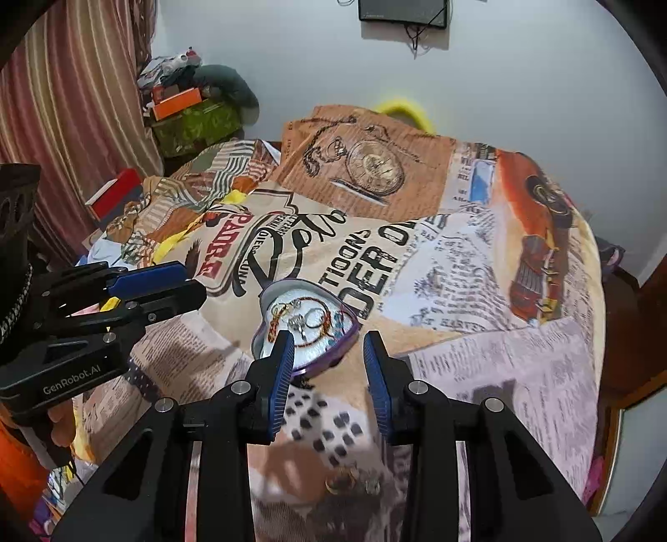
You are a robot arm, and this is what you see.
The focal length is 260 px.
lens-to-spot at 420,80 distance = 91.2 centimetres
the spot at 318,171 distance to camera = 49.5 centimetres
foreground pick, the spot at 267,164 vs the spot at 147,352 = the spot at 147,352
